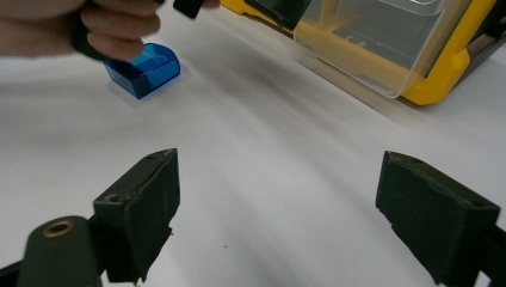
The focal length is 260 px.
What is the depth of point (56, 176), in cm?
19.2
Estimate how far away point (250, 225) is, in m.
0.16
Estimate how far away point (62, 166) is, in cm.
19.8
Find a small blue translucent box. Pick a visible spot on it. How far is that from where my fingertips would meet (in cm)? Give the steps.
Where the fingertips would meet: pixel (272, 163), depth ≈ 11.2 cm
Small blue translucent box: pixel (141, 74), depth ≈ 24.0 cm
Ahead = object depth - fingertip depth = 24.0 - 11.2 = 12.8 cm
Right of the fingertips ≈ -11.2 cm
Down from the fingertips ≈ -7.3 cm
Distance = √(ahead² + right² + down²) = √(12.8² + (-11.2)² + (-7.3)²) = 18.5 cm
